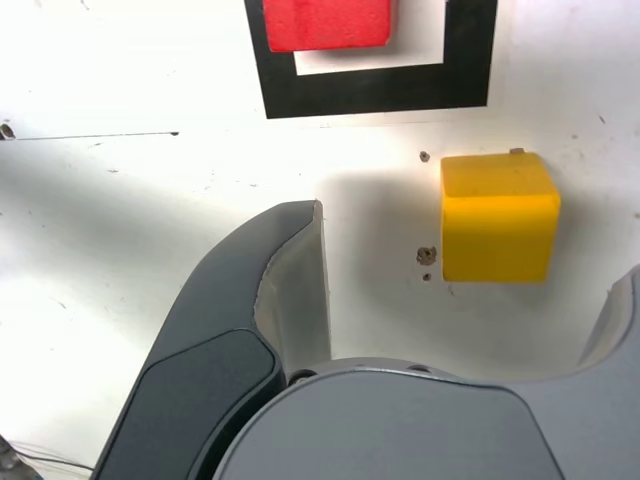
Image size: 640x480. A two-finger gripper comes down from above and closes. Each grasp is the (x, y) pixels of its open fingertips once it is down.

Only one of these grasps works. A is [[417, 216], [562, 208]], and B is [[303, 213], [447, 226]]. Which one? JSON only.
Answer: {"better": "A", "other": "finger_hits_object"}

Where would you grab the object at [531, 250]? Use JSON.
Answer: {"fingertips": [[414, 207], [566, 204]]}

